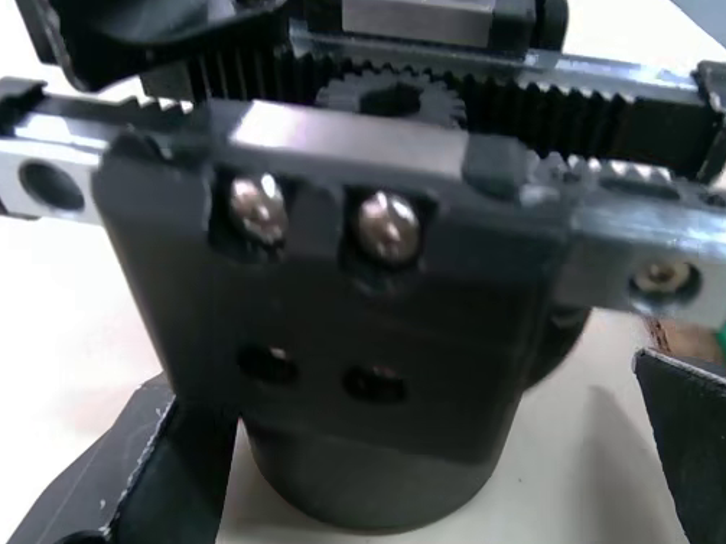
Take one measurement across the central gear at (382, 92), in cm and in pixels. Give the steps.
Physical size ≈ 1.4 cm
Edge pixels: (329, 84), (465, 105)
Size in pixels = √((465 − 329)² + (105 − 84)²) = 138 px
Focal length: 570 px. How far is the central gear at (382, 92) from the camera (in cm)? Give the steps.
Depth = focal length × physical size ÷ size in pixels = 570 × 1.4 ÷ 138 = 5.8 cm
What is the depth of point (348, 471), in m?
0.076
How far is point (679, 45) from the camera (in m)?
0.223
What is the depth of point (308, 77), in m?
0.063
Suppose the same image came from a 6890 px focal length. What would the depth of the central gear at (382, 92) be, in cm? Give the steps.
Depth = focal length × physical size ÷ size in pixels = 6890 × 1.4 ÷ 138 = 69.9 cm
